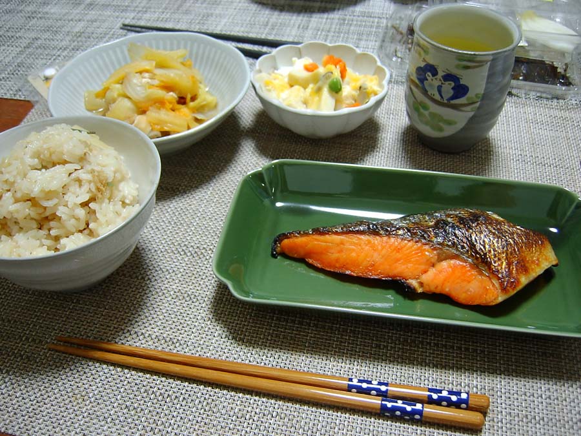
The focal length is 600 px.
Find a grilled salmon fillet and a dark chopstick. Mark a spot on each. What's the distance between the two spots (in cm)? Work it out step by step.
Grilled salmon fillet: pixel (430, 253), depth ≈ 34.3 cm
Dark chopstick: pixel (216, 35), depth ≈ 53.9 cm
Offset in the image plane ≈ 23.5 cm
Depth offset = 53.9 − 34.3 = 19.6 cm
Straight-line distance = √(offset in the image plane² + depth offset²) = √(23.5² + 19.6²) = 30.6 cm
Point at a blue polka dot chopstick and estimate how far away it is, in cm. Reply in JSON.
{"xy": [293, 382], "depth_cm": 31.6}
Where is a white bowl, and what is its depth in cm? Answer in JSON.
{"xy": [114, 55], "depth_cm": 47.2}
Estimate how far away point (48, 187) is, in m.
0.320
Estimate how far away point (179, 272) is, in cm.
36.8
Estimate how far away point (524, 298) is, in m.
0.337
